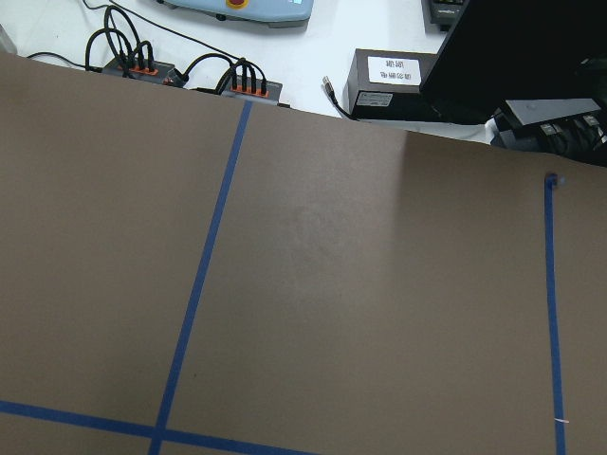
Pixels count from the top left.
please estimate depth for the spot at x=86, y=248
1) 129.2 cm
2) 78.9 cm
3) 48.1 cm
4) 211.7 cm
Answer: 3)
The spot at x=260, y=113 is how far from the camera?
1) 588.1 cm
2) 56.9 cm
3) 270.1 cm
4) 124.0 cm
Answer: 2)
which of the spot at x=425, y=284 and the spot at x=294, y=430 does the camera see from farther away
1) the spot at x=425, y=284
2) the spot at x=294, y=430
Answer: 1)
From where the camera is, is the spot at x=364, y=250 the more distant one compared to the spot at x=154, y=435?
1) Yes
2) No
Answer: 1)
